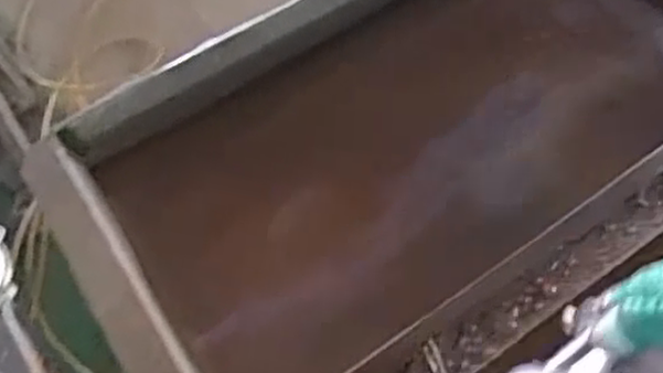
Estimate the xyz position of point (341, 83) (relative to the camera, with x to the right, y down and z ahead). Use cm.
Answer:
(1.8, -13.8, 105.7)

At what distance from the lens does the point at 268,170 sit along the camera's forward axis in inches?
42.96

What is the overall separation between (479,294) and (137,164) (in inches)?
19.76

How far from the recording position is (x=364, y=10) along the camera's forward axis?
0.989 meters

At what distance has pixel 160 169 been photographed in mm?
1026

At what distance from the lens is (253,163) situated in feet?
3.526

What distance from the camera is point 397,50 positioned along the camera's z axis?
3.433ft

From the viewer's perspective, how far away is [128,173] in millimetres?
1012

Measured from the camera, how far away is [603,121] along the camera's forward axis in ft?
3.218

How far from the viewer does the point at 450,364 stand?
656mm

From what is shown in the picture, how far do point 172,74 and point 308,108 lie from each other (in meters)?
0.193

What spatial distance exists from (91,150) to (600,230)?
1.878 feet

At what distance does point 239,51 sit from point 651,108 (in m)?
0.521

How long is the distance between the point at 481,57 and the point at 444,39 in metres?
0.062

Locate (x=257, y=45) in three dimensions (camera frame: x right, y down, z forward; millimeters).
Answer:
(-83, -170, 975)

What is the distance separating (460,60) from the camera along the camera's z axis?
1.070m

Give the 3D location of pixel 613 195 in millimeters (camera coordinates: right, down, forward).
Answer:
(262, 9, 700)

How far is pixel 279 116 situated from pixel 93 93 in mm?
1140
